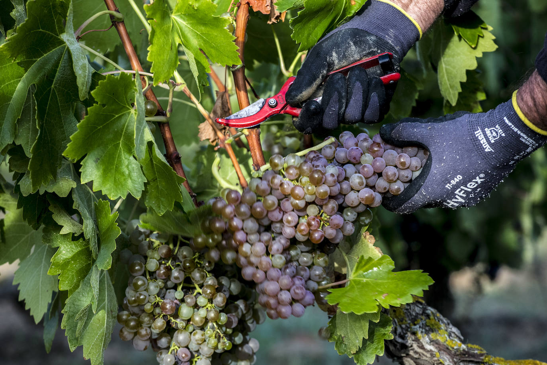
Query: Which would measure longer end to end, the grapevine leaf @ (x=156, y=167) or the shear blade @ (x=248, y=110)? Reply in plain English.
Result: The grapevine leaf is the larger one.
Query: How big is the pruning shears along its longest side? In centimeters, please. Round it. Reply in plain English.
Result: close to 20 cm
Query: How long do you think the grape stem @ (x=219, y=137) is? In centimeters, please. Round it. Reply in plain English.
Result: I make the grape stem @ (x=219, y=137) about 13 cm.
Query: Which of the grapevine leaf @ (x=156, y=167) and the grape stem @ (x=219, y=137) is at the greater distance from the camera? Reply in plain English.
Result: Looks like the grape stem.
